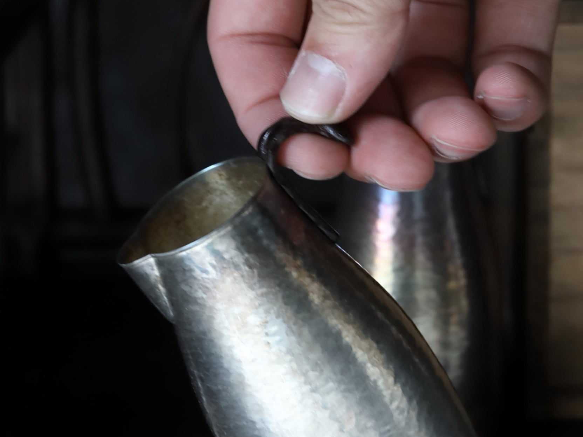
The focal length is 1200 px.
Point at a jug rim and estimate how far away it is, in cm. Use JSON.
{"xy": [176, 192], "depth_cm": 28.0}
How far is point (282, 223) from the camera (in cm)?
26.0
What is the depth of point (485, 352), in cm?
38.2
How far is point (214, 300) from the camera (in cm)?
25.6
